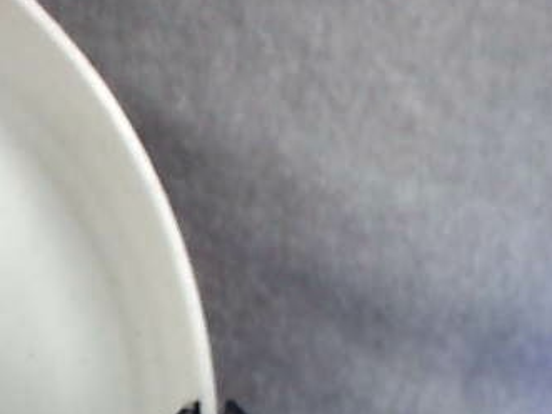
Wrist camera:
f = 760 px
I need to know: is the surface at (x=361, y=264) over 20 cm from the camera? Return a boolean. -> False
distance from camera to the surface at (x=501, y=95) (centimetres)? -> 14.8 cm.
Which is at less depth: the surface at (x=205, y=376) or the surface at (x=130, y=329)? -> The surface at (x=205, y=376).
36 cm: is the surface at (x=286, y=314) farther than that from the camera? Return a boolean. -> False
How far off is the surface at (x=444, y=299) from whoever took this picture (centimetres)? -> 14.8 cm.
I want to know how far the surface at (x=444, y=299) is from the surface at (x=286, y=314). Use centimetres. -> 3.0 cm.
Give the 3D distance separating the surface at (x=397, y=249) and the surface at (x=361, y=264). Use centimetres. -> 0.8 cm.
